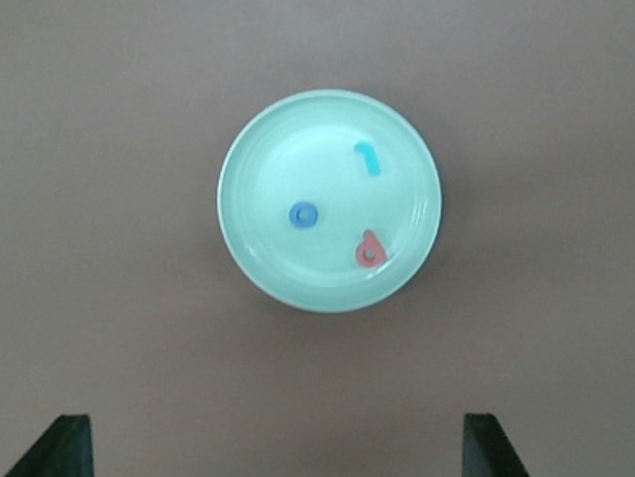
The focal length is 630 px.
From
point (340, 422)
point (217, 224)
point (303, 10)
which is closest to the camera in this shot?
point (303, 10)

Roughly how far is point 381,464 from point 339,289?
18.9 cm

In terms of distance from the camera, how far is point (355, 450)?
63.4cm

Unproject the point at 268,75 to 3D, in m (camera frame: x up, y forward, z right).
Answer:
(0.146, 0.555, -0.044)

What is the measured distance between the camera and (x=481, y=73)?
54.4 centimetres

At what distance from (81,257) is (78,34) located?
208mm

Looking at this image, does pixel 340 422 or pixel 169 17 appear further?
pixel 340 422

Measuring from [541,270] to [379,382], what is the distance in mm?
186

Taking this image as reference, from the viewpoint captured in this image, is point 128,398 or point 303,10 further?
point 128,398

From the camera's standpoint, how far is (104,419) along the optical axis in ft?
2.108

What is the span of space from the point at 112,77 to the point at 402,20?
10.49 inches

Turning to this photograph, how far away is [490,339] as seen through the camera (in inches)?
23.64

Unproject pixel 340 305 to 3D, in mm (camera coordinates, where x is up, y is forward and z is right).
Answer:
(-60, 576, 22)

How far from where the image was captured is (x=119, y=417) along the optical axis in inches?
25.23

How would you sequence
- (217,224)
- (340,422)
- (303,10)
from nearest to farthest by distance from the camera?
(303,10)
(217,224)
(340,422)

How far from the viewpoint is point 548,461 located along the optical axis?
625 mm

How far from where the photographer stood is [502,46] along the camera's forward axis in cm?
53.8

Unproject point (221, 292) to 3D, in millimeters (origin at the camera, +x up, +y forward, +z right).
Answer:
(-51, 605, -92)

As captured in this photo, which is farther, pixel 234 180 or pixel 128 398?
pixel 128 398

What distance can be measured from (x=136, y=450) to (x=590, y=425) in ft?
1.465

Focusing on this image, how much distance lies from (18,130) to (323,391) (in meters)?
0.380

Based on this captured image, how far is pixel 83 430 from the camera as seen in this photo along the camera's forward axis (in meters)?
0.155

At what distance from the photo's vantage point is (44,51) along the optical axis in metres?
0.561
